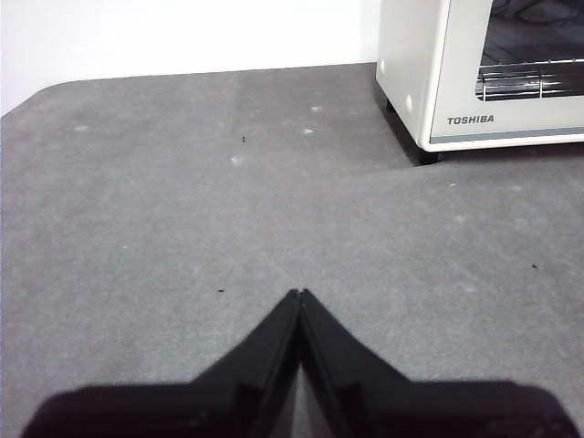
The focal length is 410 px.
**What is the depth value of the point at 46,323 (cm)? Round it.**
Roughly 27 centimeters.

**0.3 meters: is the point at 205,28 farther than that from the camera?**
Yes.

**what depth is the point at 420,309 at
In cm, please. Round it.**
That's 26 centimeters.

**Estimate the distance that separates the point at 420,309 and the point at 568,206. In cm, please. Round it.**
I'd say 18 centimeters.

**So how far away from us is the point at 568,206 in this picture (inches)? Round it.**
It's about 14 inches away.

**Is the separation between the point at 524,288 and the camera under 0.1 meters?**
No.

